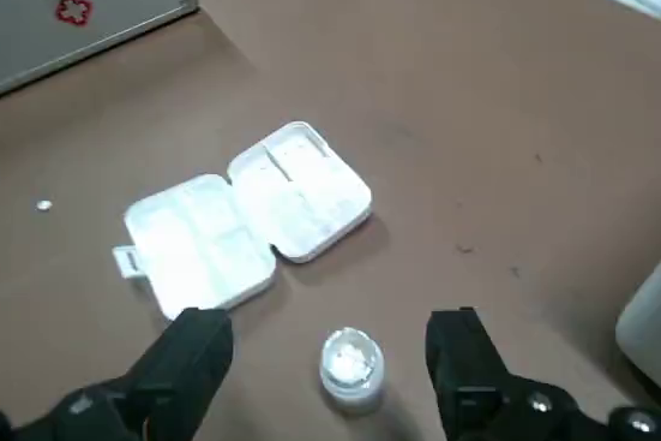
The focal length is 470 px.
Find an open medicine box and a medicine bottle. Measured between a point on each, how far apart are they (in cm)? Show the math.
Open medicine box: at (248, 222), depth ~ 32.8 cm
Medicine bottle: at (352, 365), depth ~ 22.7 cm
Difference in the image plane ~ 9.5 cm
Depth difference = 32.8 - 22.7 = 10.1 cm
Straight-line distance = sqrt(difference in the image plane**2 + depth difference**2) = sqrt(9.5**2 + 10.1**2) = 13.9 cm
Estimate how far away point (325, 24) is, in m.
0.50
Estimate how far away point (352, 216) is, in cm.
31.5
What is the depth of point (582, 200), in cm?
33.2
